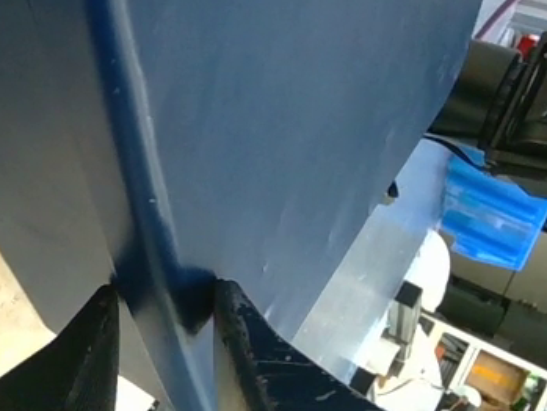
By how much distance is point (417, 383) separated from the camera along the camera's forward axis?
42.81 inches

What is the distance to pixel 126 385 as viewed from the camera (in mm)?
288

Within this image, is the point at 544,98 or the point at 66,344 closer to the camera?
the point at 66,344

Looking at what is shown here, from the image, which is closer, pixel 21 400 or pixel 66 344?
pixel 21 400

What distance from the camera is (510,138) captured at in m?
0.399

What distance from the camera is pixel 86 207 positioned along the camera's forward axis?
0.389ft

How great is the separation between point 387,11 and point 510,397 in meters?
3.825

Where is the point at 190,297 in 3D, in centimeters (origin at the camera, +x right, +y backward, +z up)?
(-1.7, -13.4, -1.8)

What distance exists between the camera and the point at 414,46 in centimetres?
20.9

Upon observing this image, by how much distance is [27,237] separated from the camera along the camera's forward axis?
151mm

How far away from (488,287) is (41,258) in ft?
15.530

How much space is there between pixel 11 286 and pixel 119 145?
0.363 feet

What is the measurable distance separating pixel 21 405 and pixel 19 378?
1.2cm

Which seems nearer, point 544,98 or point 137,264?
point 137,264

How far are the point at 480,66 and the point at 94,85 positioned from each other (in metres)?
0.361

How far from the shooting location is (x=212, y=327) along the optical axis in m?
0.151

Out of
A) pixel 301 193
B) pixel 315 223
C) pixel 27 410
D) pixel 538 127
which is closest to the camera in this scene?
pixel 27 410

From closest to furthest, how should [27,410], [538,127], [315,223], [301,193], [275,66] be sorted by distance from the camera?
[27,410], [275,66], [301,193], [315,223], [538,127]

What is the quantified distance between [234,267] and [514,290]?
4695mm

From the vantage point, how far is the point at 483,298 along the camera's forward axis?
4575 millimetres

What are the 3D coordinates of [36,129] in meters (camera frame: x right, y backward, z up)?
(-0.039, -0.106, 0.012)

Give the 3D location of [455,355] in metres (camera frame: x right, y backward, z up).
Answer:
(0.947, -3.788, -0.799)

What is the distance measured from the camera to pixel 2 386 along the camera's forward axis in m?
0.082
